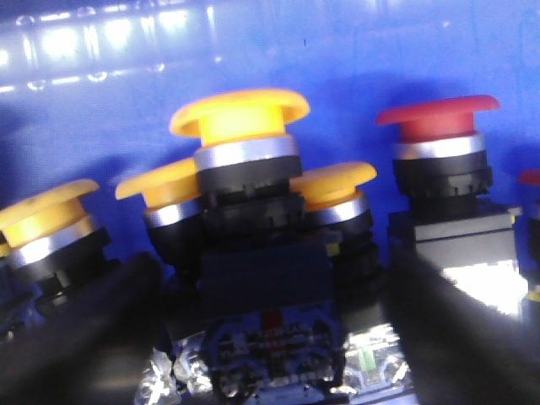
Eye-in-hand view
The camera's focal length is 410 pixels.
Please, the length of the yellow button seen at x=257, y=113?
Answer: approximately 3.7 cm
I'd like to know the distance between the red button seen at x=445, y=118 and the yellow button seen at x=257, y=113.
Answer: approximately 6.4 cm
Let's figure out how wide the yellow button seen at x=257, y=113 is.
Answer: approximately 1.2 cm
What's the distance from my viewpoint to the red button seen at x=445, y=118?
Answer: approximately 13.2 cm
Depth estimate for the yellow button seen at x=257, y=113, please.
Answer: approximately 10.5 cm
